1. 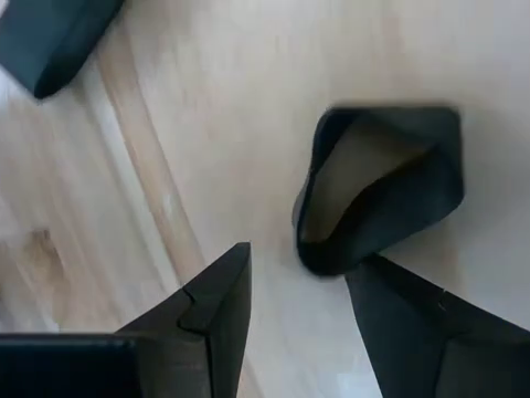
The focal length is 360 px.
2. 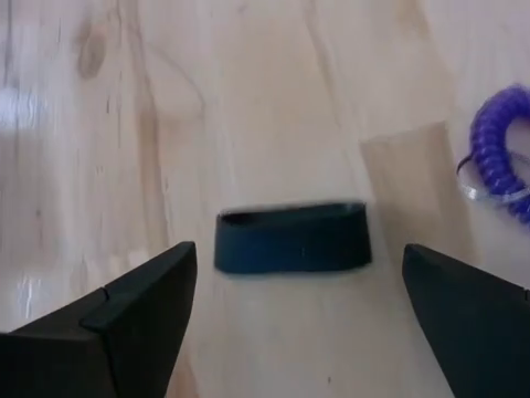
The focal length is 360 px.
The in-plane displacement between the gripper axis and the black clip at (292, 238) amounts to 0.1 centimetres left and 0.5 centimetres up.
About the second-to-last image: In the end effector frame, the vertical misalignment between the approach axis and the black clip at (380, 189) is 2.6 centimetres up.
